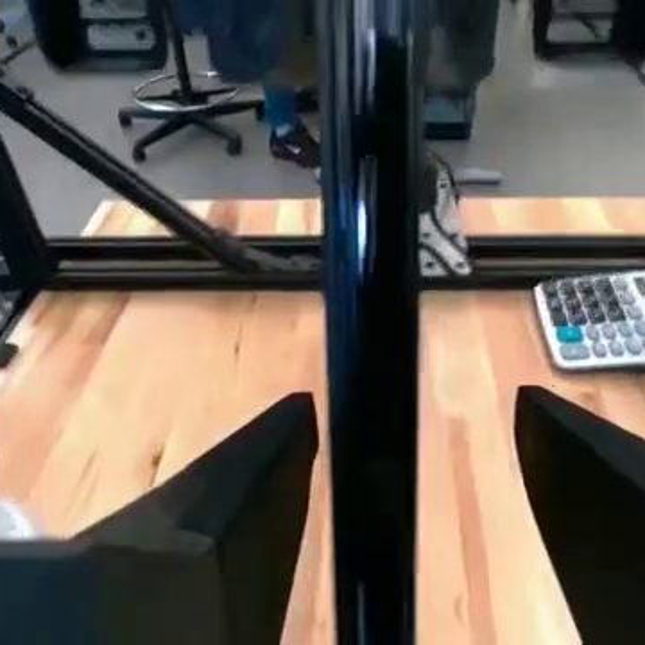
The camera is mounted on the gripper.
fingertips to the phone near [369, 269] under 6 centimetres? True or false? True.
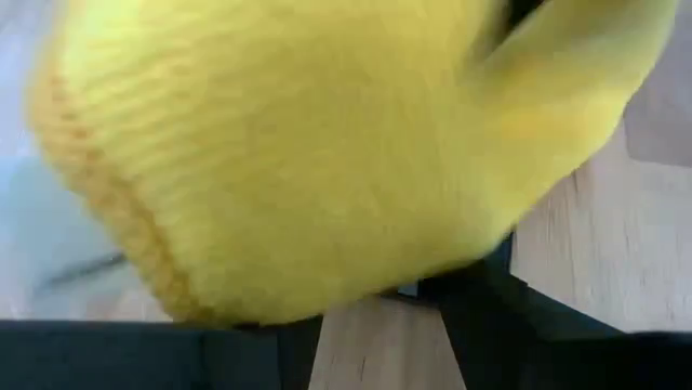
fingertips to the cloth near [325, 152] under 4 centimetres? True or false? False.
